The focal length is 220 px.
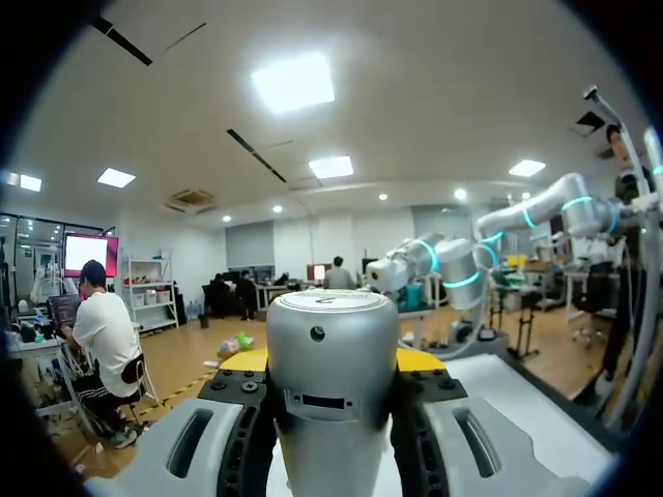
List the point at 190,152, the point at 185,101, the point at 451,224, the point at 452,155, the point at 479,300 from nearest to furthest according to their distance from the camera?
the point at 479,300 → the point at 185,101 → the point at 190,152 → the point at 452,155 → the point at 451,224

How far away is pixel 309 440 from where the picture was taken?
0.064m

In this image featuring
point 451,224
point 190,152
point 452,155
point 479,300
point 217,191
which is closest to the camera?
point 479,300

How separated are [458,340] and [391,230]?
331.3 cm

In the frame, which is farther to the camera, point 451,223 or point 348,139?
point 451,223

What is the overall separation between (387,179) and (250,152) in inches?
95.21

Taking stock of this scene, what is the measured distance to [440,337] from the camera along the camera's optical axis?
258.8cm

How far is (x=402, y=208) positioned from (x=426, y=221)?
25.13 inches

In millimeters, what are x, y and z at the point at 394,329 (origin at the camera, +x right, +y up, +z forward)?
(21, -28, 77)

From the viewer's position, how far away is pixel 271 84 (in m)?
1.316

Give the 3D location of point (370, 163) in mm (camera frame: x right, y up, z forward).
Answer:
(509, 1425, 3119)

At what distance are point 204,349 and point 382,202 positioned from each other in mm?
4509

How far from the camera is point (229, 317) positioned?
4.798m

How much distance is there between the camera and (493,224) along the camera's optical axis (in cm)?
65.9

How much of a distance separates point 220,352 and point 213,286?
3285mm

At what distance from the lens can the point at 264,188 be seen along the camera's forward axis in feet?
12.152

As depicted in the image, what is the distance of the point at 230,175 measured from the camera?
2.947 meters

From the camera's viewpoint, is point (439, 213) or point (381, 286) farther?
point (439, 213)

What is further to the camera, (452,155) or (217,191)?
(217,191)

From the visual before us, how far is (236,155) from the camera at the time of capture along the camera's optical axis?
2.440 metres

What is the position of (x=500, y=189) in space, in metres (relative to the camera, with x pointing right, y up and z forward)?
(3.588, 1.454, 3.668)

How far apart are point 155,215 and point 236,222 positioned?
7.117 feet

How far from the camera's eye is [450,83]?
133.2cm
